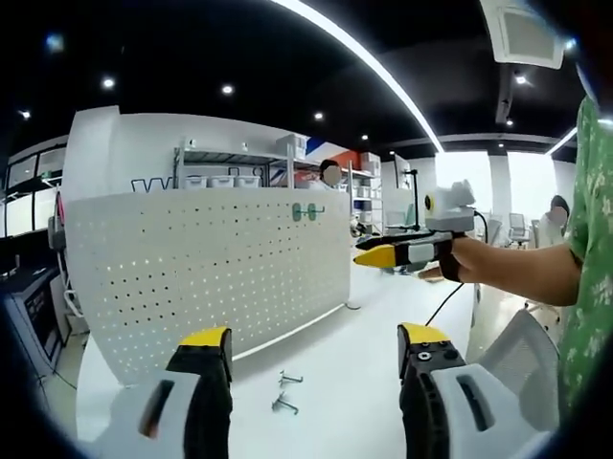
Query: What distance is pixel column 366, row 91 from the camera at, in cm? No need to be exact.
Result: It's roughly 255 cm from the lens.
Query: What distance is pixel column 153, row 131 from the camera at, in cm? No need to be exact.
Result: It's 179 cm away.
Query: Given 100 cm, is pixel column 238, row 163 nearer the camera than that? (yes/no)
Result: No.
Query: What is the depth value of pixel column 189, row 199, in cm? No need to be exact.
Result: 30 cm, roughly.
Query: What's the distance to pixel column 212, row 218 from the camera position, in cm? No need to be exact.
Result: That's 33 cm.
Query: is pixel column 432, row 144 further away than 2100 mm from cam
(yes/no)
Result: Yes.
